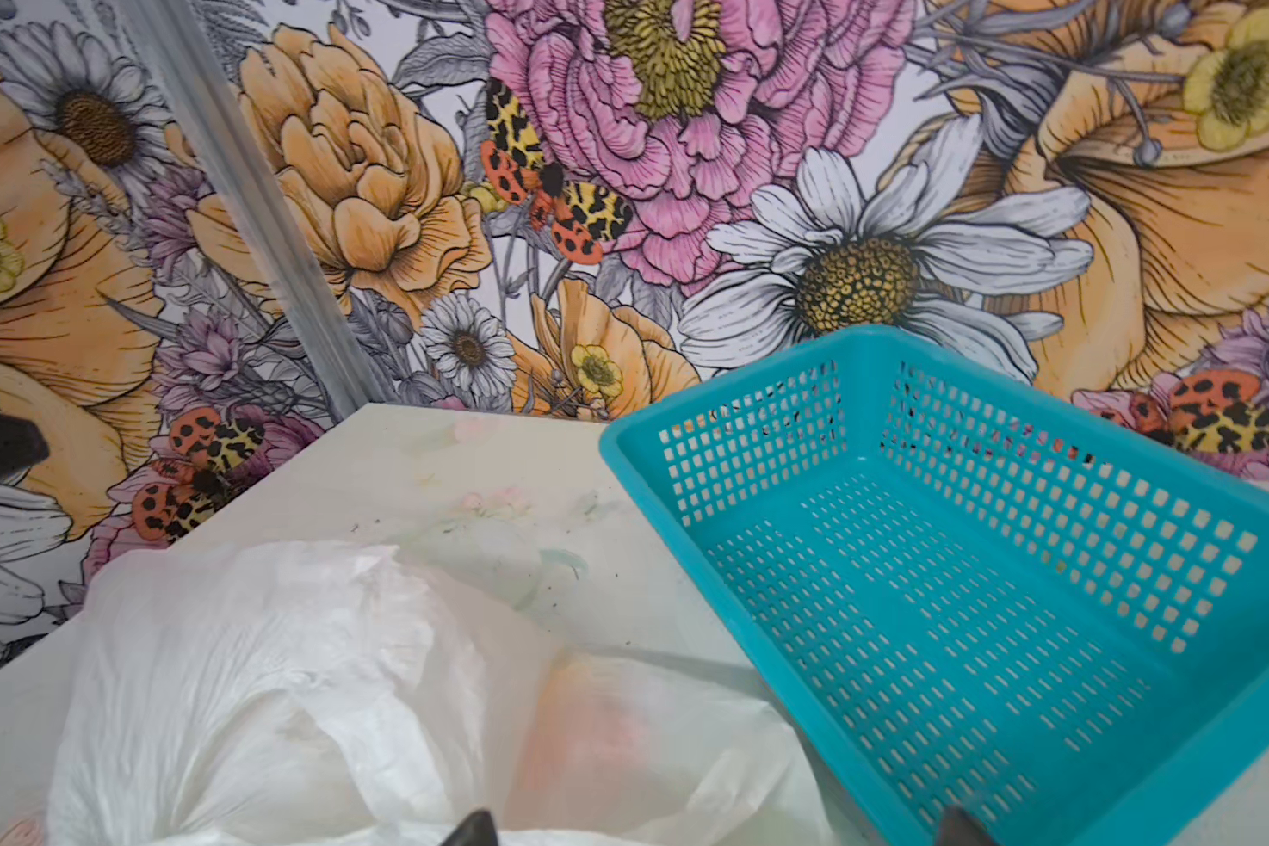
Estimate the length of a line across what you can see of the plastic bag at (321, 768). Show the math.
Actual span ≈ 27.6 cm
Edges: (56, 767), (809, 772)
Span in the image = √((809 - 56)² + (772 - 767)²) = 753 px
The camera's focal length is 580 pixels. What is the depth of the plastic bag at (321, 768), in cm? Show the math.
Depth = focal length · actual span / span in the image = 580 · 27.6 / 753 = 21.3 cm
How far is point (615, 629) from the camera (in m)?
0.414
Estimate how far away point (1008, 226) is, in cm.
42.9
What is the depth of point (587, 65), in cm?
46.1
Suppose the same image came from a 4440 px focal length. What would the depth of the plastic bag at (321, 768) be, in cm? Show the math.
Depth = focal length · actual span / span in the image = 4440 · 27.6 / 753 = 162.7 cm
